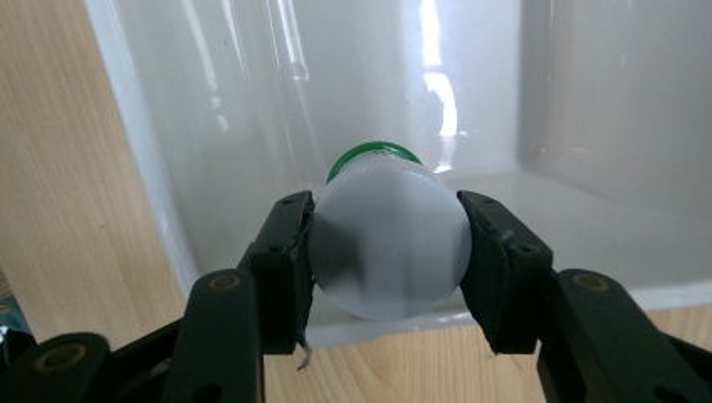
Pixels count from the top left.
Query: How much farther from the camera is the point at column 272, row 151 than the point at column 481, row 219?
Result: ~5.2 inches.
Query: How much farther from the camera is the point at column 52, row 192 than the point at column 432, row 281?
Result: ~5.5 inches.
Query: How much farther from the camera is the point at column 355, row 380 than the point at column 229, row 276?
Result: ~8.0 inches.
